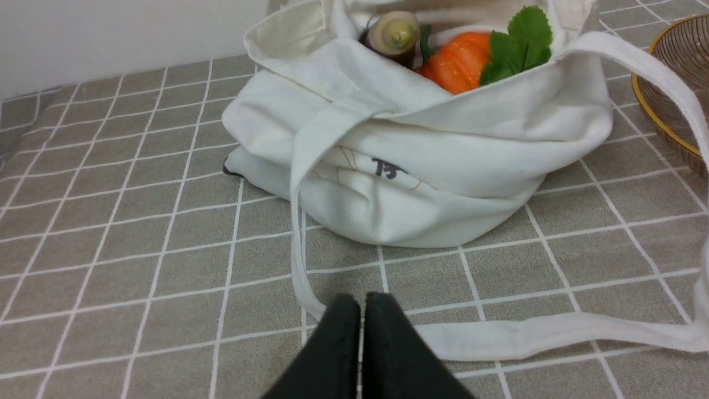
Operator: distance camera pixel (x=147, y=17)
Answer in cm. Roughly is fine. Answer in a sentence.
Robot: The camera is 50 centimetres from pixel (x=147, y=17).
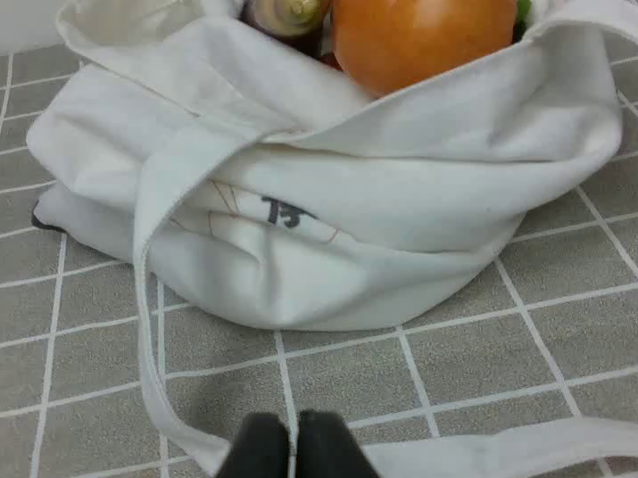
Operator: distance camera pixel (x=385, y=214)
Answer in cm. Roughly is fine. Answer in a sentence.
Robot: The camera is 27 centimetres from pixel (x=385, y=214).
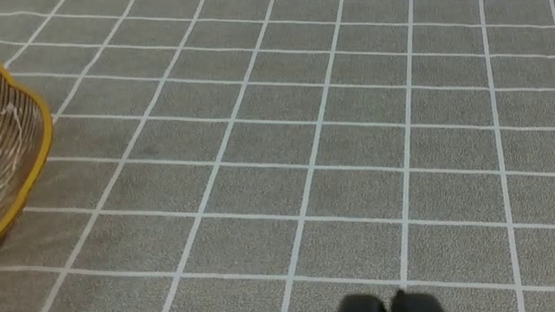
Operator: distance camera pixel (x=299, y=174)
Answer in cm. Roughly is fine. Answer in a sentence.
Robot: The camera is 39 centimetres from pixel (x=299, y=174).
